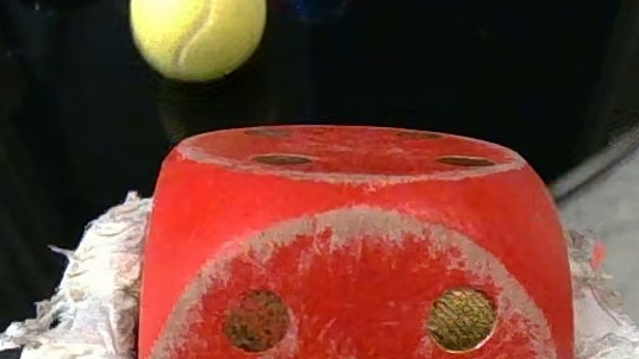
depth of the red die at x=354, y=352 = 90 millimetres
closer: the spot at pixel x=452, y=329 or the spot at pixel x=402, y=39 = the spot at pixel x=452, y=329
the spot at pixel x=431, y=37 camera range = 416 millimetres
more distant: the spot at pixel x=358, y=278 or the spot at pixel x=243, y=105 = the spot at pixel x=243, y=105
camera depth of the spot at pixel x=294, y=0 = 441 millimetres
